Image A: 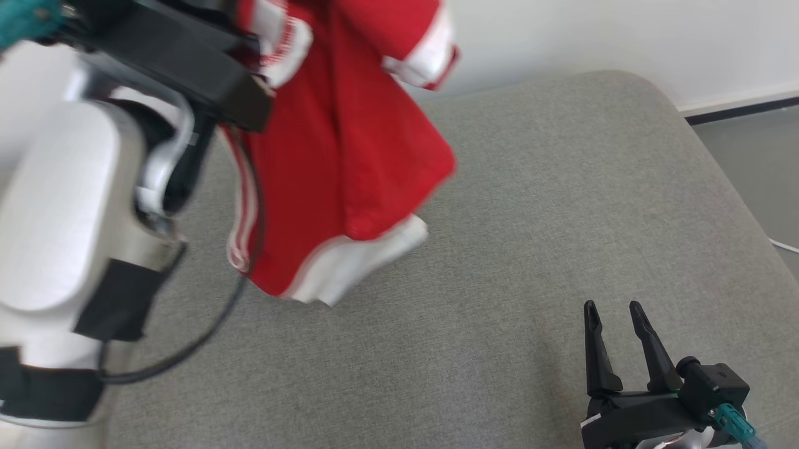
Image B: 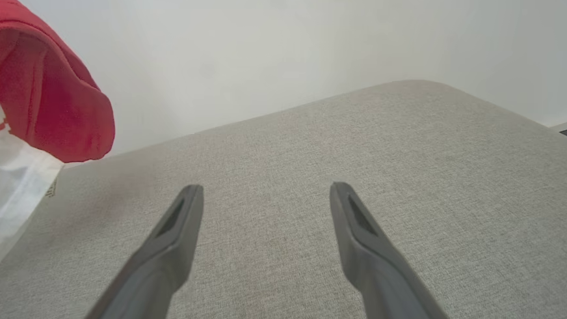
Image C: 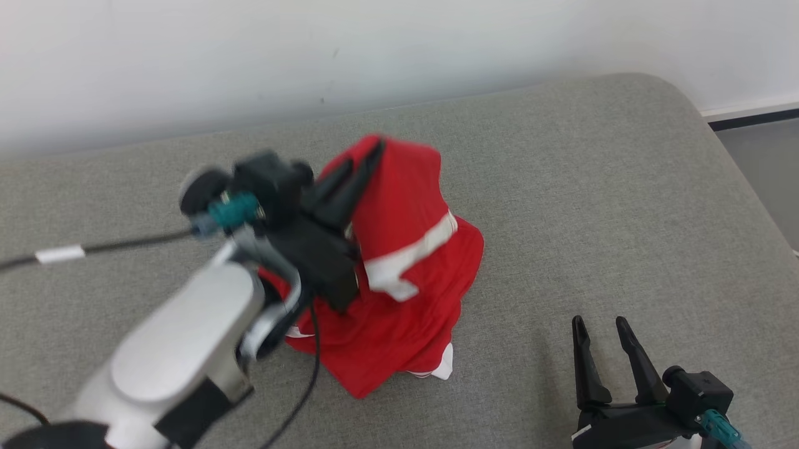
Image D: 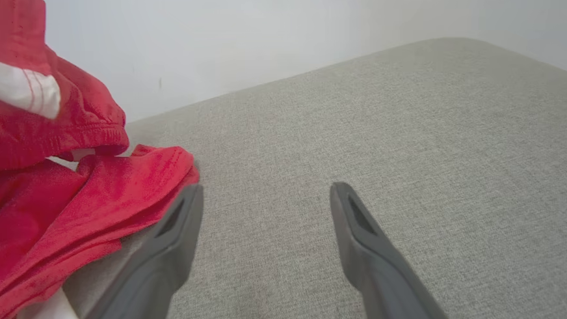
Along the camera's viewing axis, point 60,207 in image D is 21.2 centimetres out.
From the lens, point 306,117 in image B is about 41.9 centimetres away.
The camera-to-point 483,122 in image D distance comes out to 25.0 centimetres.
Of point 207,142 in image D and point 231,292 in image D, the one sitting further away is point 207,142 in image D.
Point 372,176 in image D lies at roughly 22.1 centimetres from the camera.
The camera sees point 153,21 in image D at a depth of 53.2 centimetres.
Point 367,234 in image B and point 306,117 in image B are 34.3 centimetres apart.
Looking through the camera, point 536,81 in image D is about 29.0 centimetres away.
